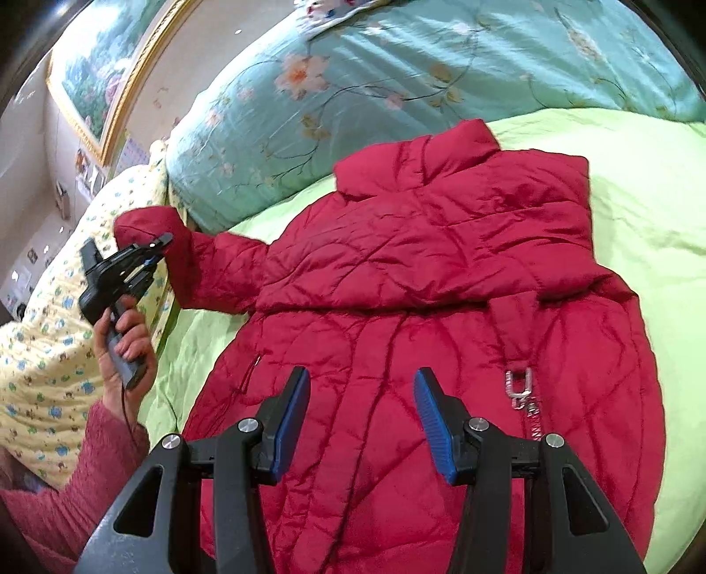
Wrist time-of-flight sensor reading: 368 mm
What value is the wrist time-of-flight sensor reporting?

The wrist time-of-flight sensor is reporting 368 mm.

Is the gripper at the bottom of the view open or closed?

It is open.

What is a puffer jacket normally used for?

Keeping warm in cold weather.

Verify: the large teal floral duvet @ column 397, row 80 has smaller depth from the camera than the red puffer jacket @ column 424, row 283. Return a boolean.

false

Does the surface at column 201, row 340 appear deeper in the image than the surface at column 284, row 258? Return a boolean.

true

Along the viewing direction, how far away is the surface at column 537, row 328, in cm?

roughly 16.7 cm

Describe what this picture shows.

A red puffer jacket lies on a light green bed sheet in front of a gripper with two blue-padded fingers, while a person's hand on the left holds a black and grey gripper device near the sleeve.

